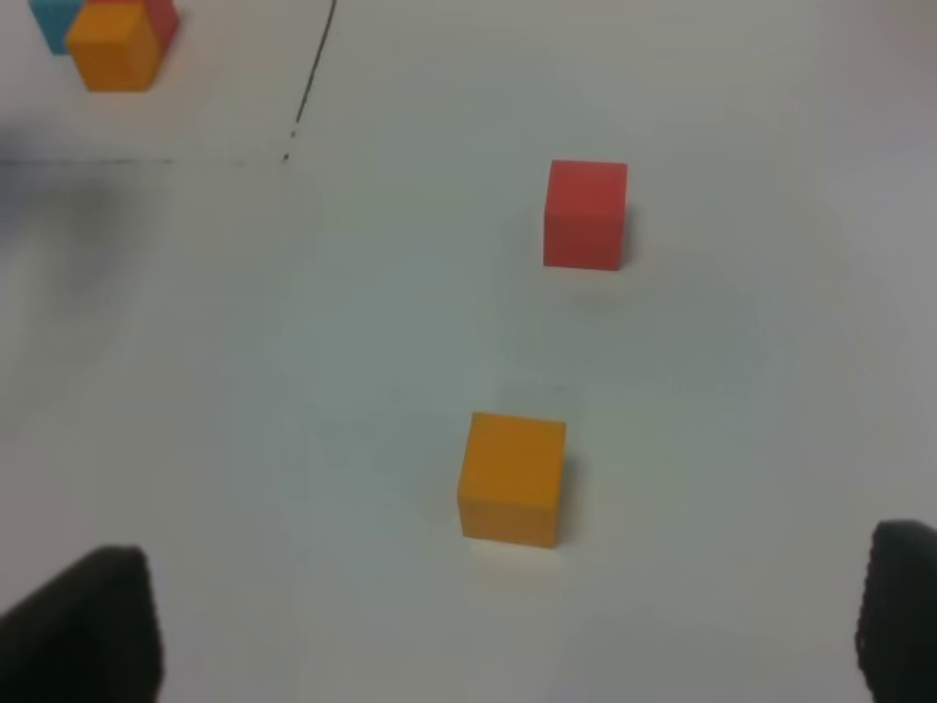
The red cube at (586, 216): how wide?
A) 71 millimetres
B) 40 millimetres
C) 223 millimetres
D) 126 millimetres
B

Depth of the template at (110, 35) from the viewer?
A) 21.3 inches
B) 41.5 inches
A

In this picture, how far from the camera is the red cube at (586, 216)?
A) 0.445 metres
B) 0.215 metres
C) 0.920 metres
A

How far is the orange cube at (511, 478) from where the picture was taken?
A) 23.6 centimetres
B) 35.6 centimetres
B

